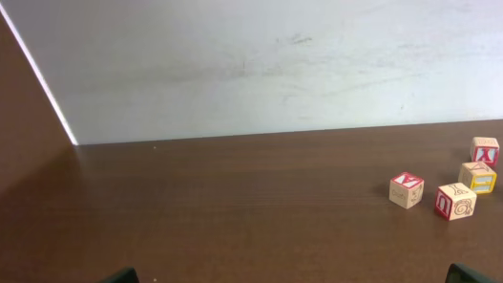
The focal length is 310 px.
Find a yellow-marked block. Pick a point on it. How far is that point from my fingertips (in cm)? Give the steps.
Where the fingertips would meet: at (291, 282), depth: about 9.5 cm
Yellow-marked block: at (477, 175), depth: about 38.3 cm
Ahead = object depth - fingertip depth = 38.3 - 9.5 = 28.8 cm
Right of the fingertips: about 22.8 cm
Down from the fingertips: about -3.1 cm
Total distance = sqrt(ahead^2 + right^2 + down^2) = sqrt(28.8^2 + 22.8^2 + (-3.1)^2) = 36.9 cm
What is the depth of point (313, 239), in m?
0.354
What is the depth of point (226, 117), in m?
0.630
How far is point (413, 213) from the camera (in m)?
0.378
